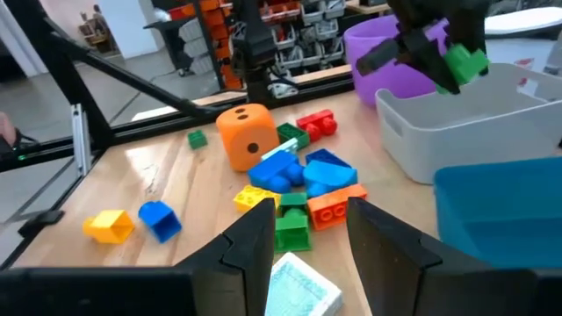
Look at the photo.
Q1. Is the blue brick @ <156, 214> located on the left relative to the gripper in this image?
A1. yes

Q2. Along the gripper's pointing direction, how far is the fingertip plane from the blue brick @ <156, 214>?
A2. approx. 208 mm

